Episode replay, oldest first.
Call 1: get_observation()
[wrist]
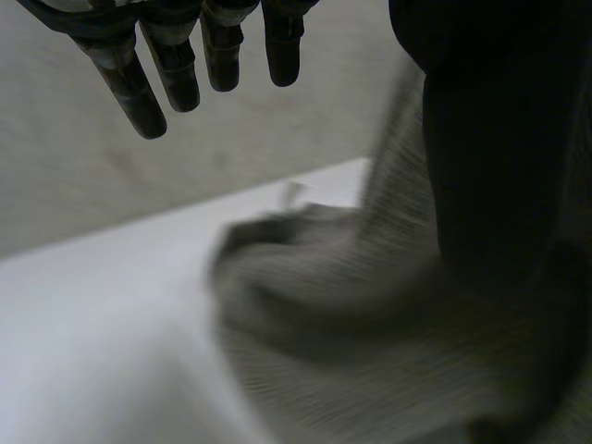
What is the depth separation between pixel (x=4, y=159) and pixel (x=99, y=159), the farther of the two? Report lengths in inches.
It's 3.0 in farther away.

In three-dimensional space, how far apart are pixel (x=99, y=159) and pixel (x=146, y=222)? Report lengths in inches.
Roughly 4.9 in in a straight line.

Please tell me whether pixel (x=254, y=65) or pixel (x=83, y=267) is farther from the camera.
Pixel (x=254, y=65), I'd say.

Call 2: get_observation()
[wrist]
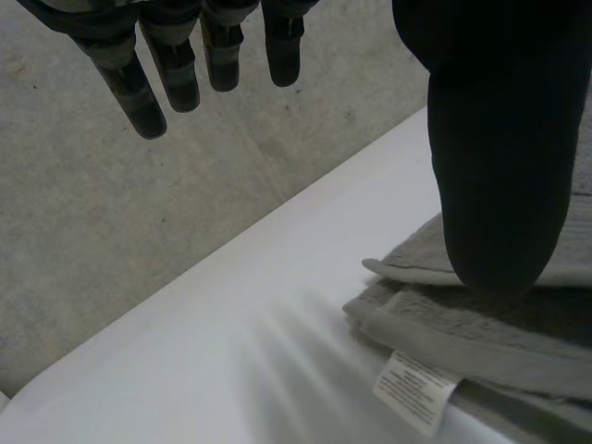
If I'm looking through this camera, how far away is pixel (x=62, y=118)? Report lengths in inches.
Its depth is about 22.3 in.

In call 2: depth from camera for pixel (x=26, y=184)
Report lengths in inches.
I'd say 22.1 in.

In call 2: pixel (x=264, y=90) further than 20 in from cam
yes

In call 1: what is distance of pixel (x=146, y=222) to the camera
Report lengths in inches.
About 24.4 in.

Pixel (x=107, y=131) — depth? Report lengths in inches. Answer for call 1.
That's 22.4 in.

